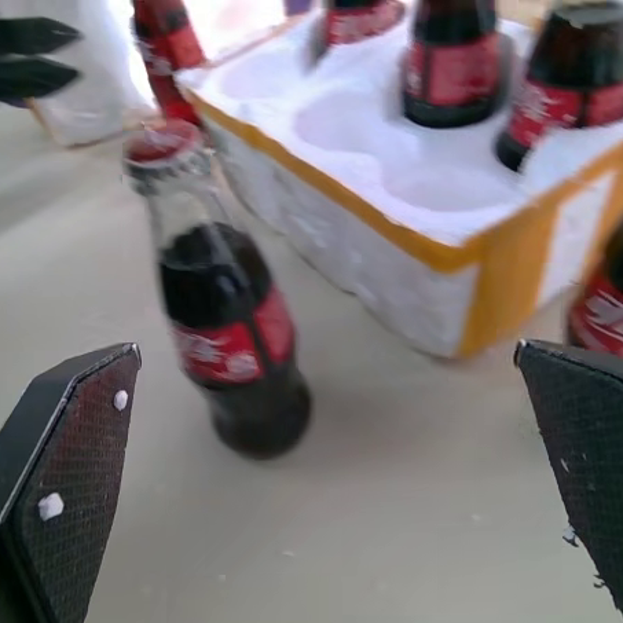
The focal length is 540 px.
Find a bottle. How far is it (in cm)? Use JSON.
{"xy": [224, 307], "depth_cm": 21.0}
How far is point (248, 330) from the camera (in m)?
0.22
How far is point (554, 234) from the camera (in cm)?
24.9
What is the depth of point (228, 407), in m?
0.25
